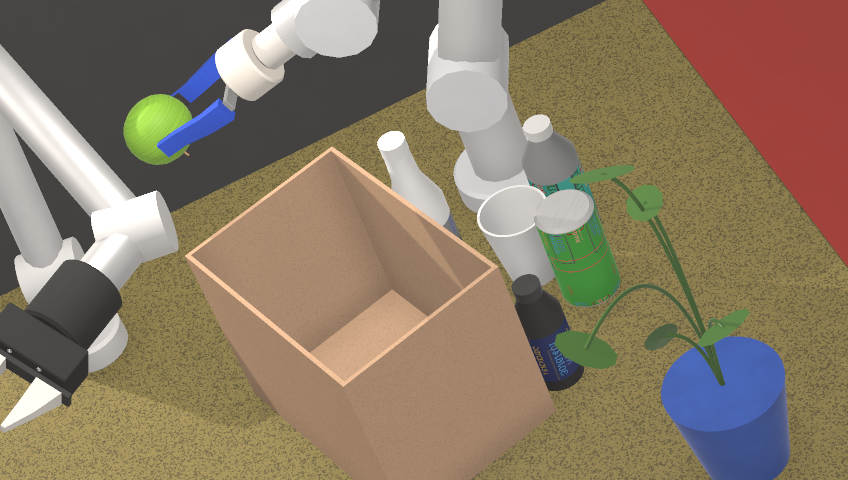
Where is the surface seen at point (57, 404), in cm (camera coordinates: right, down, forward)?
(-34.9, 15.7, 272.6)

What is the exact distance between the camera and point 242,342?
3.04 m

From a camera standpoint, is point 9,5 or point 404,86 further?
point 404,86

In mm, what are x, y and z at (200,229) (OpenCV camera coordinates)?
(-264, -12, 3372)

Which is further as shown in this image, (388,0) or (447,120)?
(388,0)

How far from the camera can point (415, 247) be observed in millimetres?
3020

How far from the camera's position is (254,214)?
3.03 metres

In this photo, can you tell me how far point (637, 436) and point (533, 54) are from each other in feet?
2.13

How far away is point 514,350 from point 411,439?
0.462 feet

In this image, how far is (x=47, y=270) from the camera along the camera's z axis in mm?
3164

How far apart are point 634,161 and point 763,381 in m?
0.51

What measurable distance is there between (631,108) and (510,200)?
247 mm

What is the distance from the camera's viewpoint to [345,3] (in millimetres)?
3054

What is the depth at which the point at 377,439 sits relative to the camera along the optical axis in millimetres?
2852

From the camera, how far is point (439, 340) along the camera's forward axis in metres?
2.84

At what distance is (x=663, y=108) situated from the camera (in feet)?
10.75

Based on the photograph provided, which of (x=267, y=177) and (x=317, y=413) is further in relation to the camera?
(x=267, y=177)

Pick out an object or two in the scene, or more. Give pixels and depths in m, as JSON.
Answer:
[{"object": "bottle", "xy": [542, 331], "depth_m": 2.950}]
